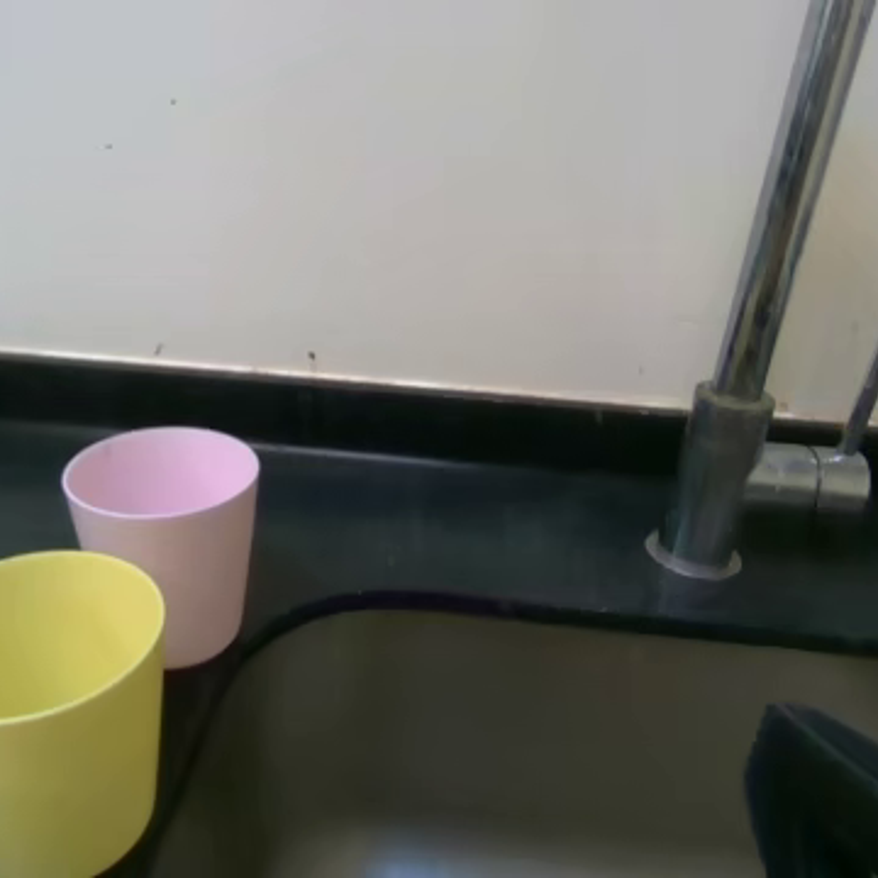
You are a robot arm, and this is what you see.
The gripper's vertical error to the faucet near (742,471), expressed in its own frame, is 11cm down.
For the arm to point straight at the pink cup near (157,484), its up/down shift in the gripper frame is 10cm down.
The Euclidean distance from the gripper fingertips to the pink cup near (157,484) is 26cm.
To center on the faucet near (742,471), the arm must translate right.
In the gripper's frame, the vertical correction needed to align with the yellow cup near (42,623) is 10cm down.
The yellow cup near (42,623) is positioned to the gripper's left.
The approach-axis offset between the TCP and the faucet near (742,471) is 25cm.
